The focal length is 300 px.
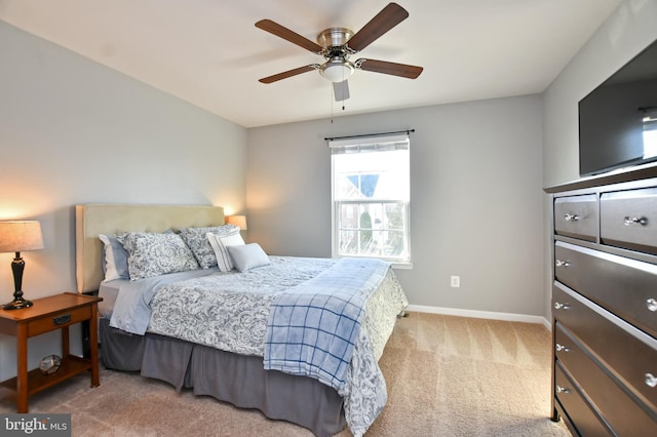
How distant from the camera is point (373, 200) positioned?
396 centimetres

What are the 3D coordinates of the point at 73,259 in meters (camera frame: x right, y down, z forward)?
(-2.05, 0.33, 2.43)

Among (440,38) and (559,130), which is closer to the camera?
(440,38)

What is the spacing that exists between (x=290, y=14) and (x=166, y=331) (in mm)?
2277

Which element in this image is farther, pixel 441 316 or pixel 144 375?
pixel 441 316

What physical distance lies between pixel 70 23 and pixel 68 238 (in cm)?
156

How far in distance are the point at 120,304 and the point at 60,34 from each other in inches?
79.0

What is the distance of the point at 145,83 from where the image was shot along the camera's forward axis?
3016 mm

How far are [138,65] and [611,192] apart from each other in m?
3.37

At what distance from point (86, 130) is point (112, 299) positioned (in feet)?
4.66

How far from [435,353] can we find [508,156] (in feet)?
7.60

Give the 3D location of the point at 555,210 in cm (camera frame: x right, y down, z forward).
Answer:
(126, -4, 168)

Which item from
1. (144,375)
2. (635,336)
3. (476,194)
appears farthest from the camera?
(476,194)

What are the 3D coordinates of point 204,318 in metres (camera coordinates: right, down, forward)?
(-0.81, 0.65, 1.97)

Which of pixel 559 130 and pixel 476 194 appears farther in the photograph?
pixel 476 194

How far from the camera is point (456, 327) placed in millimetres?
3223

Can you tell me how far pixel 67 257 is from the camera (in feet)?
7.87

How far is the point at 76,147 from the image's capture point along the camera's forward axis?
2475 millimetres

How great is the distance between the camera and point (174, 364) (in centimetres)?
211

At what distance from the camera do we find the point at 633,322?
3.44 feet

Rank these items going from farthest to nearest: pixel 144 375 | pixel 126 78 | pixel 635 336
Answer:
1. pixel 126 78
2. pixel 144 375
3. pixel 635 336

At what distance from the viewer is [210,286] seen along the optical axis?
6.98 feet

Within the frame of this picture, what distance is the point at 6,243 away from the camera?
6.08 feet
